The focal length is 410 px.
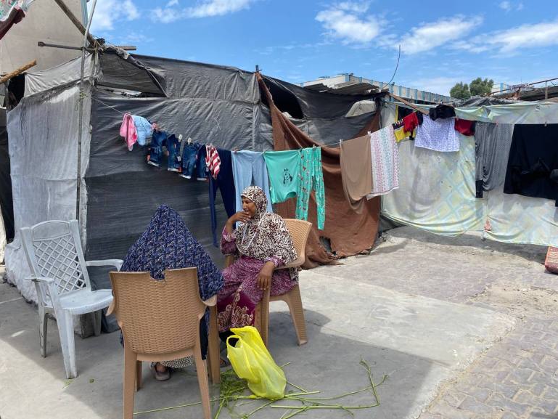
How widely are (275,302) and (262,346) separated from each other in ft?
6.37

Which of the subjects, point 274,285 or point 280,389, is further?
point 274,285

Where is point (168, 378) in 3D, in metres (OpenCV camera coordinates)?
(-0.80, 1.23, 2.98)

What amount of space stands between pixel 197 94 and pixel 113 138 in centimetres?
121

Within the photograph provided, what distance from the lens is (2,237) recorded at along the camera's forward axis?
6.80m

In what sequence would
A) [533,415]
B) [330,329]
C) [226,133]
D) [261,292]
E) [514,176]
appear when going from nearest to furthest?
1. [533,415]
2. [261,292]
3. [330,329]
4. [226,133]
5. [514,176]

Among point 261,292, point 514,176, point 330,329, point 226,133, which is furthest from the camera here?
point 514,176

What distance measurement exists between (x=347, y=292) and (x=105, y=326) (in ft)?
8.68

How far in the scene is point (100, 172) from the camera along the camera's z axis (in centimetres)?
388

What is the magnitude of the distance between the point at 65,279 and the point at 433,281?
4.25 meters

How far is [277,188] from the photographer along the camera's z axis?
5.46 m

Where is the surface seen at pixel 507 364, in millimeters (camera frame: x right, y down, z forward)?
(1730, 1170, 3099)

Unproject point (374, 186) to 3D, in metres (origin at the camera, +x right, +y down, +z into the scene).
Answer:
(1.50, -0.37, 6.46)

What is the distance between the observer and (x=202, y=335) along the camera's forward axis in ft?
8.41

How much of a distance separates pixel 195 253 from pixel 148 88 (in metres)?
2.75

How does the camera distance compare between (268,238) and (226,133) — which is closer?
(268,238)

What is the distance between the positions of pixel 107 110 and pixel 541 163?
5.64 meters

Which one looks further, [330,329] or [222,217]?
[222,217]

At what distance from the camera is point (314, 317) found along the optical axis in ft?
13.4

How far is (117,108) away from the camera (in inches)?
157

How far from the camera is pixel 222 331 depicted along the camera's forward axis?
320cm

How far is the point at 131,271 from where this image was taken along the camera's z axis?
8.19ft

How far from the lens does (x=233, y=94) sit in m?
5.15
